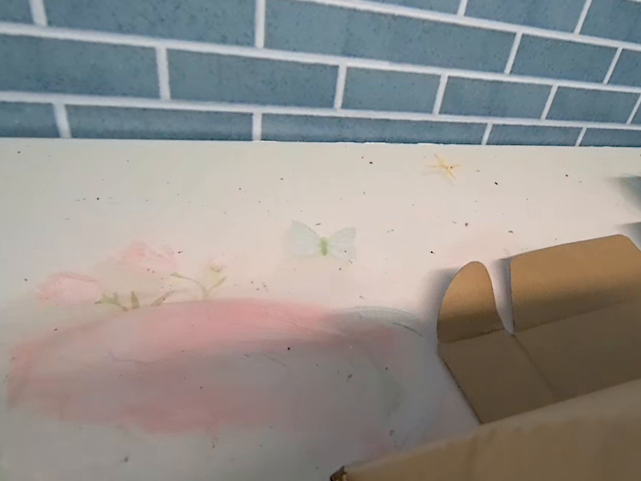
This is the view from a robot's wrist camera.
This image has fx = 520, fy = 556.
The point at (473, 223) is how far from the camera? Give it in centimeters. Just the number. 36.7
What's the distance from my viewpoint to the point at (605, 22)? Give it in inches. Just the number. 18.0
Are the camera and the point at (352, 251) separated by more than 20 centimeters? yes
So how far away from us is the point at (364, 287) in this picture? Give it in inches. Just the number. 12.1
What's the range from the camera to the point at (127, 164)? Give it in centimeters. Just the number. 37.3
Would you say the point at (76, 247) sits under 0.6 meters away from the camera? yes
